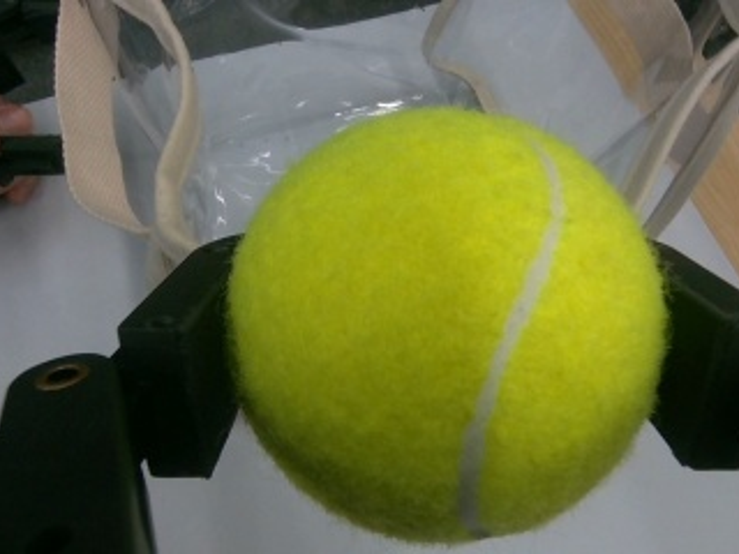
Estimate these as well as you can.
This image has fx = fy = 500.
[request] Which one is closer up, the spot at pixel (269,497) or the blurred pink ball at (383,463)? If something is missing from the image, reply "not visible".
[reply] not visible
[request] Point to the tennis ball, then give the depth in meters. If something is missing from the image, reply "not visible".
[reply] (446,317), 0.06m
